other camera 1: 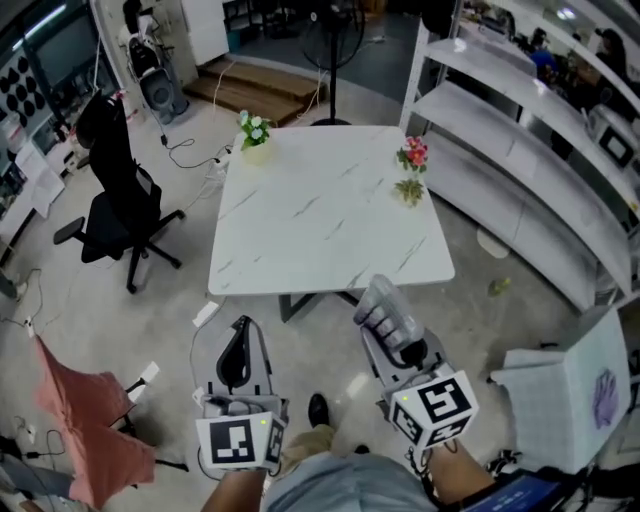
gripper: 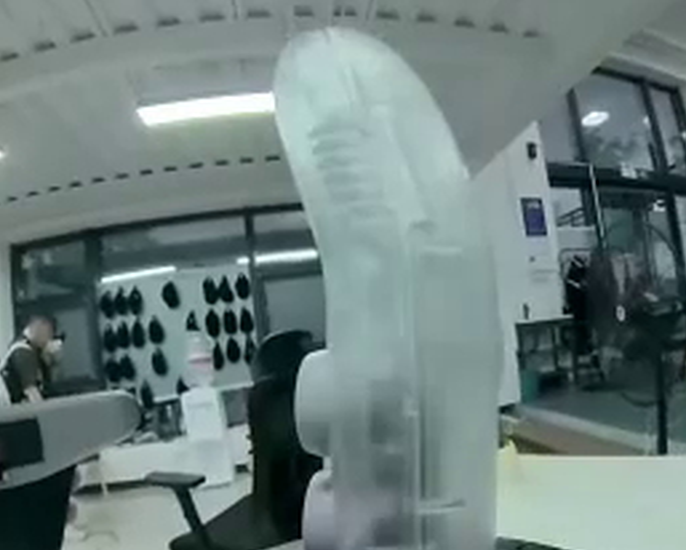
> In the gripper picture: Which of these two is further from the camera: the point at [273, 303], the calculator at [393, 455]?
the point at [273, 303]
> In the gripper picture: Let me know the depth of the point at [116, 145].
about 10.4 ft
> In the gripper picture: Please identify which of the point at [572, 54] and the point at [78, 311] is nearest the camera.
the point at [572, 54]
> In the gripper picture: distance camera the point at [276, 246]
about 13.6 ft
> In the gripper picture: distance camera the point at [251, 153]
about 12.3 ft
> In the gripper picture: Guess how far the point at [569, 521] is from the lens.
about 1.6 ft
